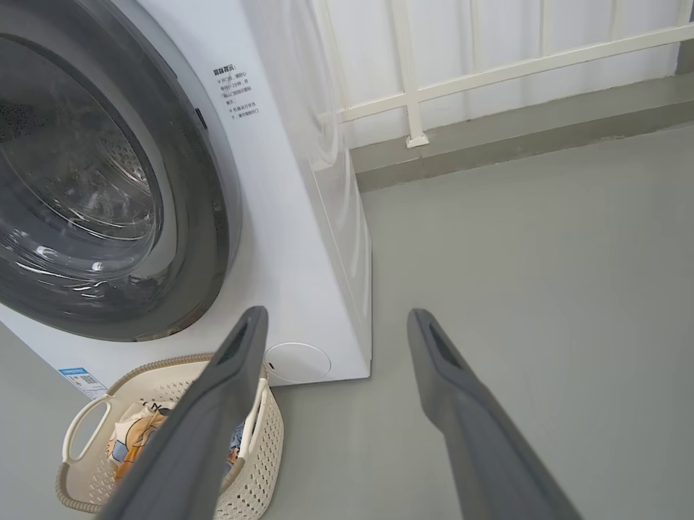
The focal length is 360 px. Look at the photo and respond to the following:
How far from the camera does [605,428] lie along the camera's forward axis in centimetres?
45.2

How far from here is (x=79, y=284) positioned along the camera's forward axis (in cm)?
45.9

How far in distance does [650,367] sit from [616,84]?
100.6cm

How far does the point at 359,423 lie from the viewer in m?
0.535

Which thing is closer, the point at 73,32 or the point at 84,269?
the point at 73,32

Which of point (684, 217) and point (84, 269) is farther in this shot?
point (684, 217)

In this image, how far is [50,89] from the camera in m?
0.359

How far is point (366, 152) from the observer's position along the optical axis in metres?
1.181

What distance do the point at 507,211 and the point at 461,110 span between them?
1.569ft

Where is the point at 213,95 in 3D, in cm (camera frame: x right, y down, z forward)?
(-12.3, -15.3, 32.5)

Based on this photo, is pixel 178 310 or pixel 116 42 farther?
pixel 178 310

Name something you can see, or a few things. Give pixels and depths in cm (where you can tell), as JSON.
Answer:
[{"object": "white railing", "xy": [515, 65], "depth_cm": 102.5}, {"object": "basket", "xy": [80, 433]}]

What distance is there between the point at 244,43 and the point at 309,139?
129mm

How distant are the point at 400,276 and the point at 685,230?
1.744 feet

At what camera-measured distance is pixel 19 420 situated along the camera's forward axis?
2.320 feet

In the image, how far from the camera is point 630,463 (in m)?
0.416

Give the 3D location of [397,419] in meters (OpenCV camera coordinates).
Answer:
(0.074, 0.232, 0.527)

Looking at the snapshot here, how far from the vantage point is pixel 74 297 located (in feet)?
1.515
